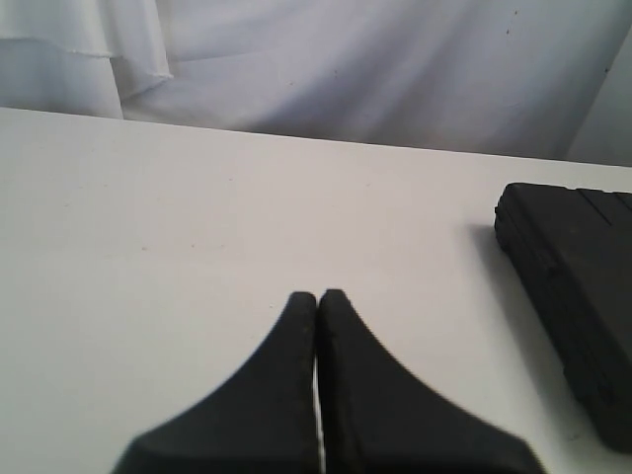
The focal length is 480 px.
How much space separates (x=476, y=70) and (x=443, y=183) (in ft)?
1.130

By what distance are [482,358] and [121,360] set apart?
0.852 ft

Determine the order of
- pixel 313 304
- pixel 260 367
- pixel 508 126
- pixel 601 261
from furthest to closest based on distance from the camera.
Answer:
pixel 508 126 → pixel 601 261 → pixel 313 304 → pixel 260 367

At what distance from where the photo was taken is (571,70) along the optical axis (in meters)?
0.853

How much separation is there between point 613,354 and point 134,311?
332mm

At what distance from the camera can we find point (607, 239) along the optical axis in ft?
1.337

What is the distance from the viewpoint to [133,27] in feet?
2.554

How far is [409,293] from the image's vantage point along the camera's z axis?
1.385ft

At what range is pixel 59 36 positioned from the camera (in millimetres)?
753

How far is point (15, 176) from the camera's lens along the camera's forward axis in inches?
21.31

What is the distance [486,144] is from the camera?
935 millimetres

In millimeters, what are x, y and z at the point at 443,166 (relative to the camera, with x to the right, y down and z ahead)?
(175, -66, 656)

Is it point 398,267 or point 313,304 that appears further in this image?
point 398,267

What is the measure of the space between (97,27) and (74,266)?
1.610 ft

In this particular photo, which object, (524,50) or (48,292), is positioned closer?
(48,292)

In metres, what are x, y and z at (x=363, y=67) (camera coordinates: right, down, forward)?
(0.085, -0.253, 0.835)

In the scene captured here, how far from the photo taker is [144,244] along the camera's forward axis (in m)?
0.452
